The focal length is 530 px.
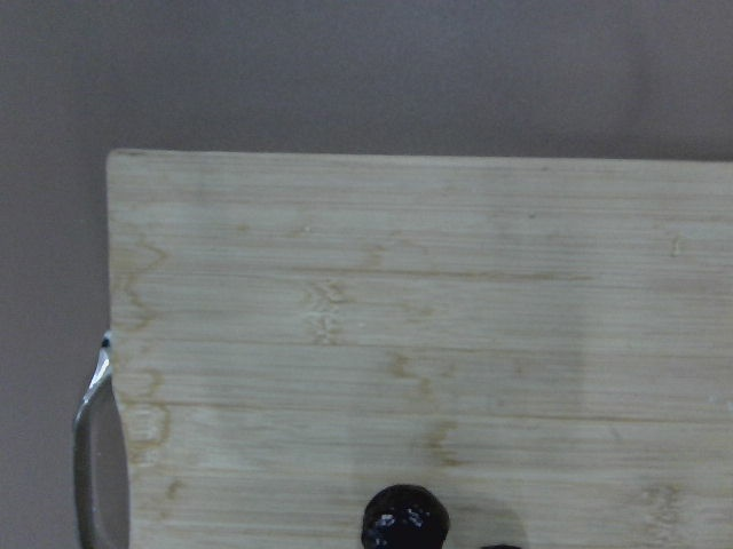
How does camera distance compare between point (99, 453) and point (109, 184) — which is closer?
point (109, 184)

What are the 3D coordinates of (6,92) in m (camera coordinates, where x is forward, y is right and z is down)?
(0.186, -0.128, -0.064)

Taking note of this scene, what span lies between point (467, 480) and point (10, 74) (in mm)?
216

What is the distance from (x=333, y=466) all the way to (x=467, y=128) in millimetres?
129

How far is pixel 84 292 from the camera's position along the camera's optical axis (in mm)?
194

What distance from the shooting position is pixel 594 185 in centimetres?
17.9

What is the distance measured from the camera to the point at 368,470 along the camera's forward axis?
18.9 cm

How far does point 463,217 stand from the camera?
18.1 cm

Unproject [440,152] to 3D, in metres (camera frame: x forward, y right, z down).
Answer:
(0.189, 0.026, -0.043)

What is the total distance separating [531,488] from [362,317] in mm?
86

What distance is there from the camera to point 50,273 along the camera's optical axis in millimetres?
194

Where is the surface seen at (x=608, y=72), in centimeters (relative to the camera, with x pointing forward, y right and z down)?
(18.2, 8.3, -6.9)

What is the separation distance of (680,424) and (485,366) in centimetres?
7.2

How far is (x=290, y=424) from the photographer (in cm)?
18.8

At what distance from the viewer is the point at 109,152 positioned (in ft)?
0.62

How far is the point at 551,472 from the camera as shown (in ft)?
0.61

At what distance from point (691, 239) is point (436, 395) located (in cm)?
10.2

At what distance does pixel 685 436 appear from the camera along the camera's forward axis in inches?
7.29

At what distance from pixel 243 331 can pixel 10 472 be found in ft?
0.36
